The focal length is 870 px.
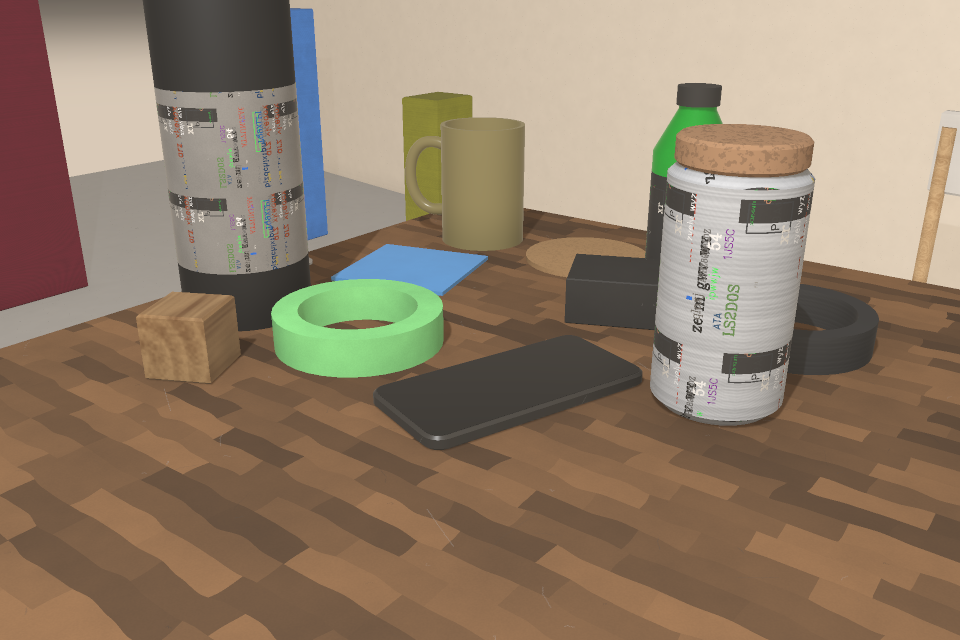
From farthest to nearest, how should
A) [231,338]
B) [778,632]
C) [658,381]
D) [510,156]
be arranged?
1. [510,156]
2. [231,338]
3. [658,381]
4. [778,632]

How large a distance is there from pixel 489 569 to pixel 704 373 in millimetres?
164

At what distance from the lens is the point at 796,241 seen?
424mm

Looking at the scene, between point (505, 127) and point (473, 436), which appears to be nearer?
point (473, 436)

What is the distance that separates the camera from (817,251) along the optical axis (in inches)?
116.62

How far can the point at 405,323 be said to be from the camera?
0.528m

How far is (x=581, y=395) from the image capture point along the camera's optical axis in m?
0.477

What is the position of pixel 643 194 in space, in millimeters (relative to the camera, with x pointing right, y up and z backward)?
(649, 498, -3452)

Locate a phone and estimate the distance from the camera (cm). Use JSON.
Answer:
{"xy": [503, 390], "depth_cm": 47.9}

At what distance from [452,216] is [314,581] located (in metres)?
0.450

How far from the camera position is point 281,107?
54.7 centimetres

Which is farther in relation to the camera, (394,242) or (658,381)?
(394,242)

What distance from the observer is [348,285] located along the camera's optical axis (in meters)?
0.592

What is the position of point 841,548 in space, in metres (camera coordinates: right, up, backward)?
(0.150, -0.095, -0.362)

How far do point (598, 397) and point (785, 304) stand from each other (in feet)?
0.369

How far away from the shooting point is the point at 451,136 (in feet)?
2.367

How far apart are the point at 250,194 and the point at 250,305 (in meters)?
0.074

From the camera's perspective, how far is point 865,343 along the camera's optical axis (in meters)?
0.521

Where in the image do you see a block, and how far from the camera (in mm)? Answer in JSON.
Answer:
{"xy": [189, 337], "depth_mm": 494}
